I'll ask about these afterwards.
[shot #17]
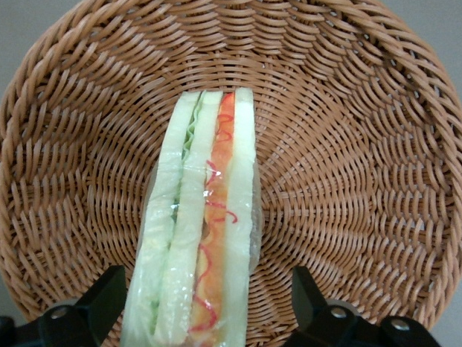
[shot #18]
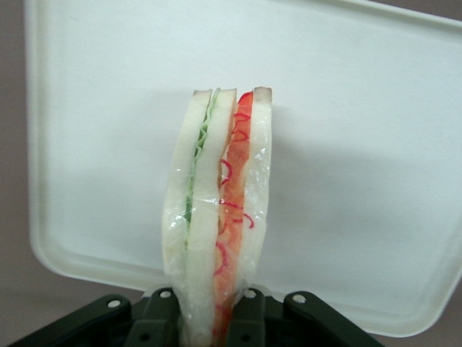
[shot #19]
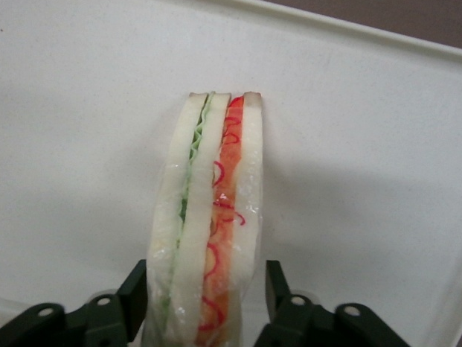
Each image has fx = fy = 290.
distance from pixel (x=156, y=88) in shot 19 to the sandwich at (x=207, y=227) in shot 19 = 11.1 centimetres
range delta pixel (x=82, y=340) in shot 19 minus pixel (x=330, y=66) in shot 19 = -8.4 centimetres
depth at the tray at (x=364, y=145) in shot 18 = 23.3 centimetres
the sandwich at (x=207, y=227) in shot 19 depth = 12.3 centimetres
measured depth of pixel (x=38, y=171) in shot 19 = 20.6 centimetres
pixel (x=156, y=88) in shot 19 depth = 19.0 centimetres
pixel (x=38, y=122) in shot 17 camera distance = 17.2 centimetres
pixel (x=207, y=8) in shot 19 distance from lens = 17.9 centimetres
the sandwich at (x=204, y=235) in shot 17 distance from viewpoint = 12.6 centimetres
